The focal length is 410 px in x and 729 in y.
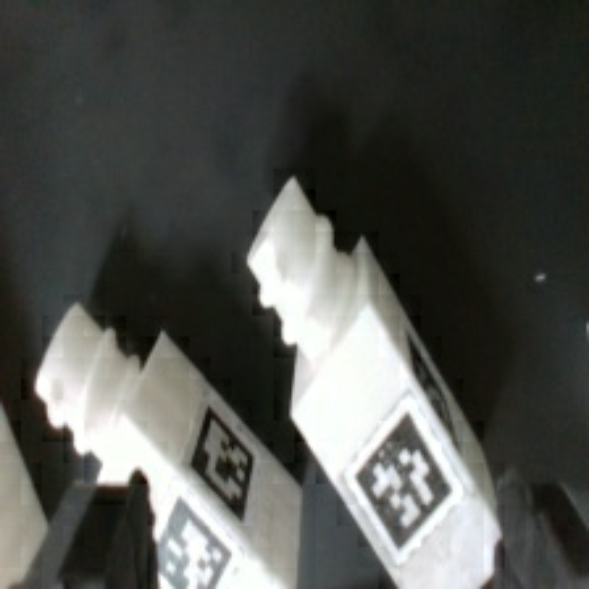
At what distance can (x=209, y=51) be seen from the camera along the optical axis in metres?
0.129

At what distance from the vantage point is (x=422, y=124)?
5.06 inches

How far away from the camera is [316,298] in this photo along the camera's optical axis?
11.6 cm

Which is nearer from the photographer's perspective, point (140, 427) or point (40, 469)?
point (140, 427)

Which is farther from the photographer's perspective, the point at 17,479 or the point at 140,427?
the point at 17,479

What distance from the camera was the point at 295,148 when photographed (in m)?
0.133

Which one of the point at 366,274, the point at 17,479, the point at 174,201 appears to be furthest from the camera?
the point at 17,479

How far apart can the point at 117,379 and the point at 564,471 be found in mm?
157

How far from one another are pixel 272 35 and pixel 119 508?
0.087 meters

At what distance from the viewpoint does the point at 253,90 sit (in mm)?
130

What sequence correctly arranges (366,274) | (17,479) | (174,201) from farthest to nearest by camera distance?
(17,479) > (174,201) > (366,274)

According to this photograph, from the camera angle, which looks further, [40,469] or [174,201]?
[40,469]

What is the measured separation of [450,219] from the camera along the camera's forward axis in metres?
0.134

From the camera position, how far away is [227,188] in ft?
0.450

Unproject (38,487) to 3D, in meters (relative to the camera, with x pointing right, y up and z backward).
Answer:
(-0.106, -0.045, -0.170)

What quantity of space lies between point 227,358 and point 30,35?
0.283 feet

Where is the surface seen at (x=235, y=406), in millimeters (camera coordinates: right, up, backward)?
(-24, -24, -155)

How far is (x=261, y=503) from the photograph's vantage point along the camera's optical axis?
14.3 cm

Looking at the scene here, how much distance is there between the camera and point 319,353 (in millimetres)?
117

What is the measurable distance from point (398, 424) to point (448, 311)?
3.8cm

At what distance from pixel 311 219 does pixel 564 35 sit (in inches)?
3.11

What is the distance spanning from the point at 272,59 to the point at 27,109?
0.082 metres

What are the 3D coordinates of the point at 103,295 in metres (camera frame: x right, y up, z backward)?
(-0.070, -0.001, -0.149)
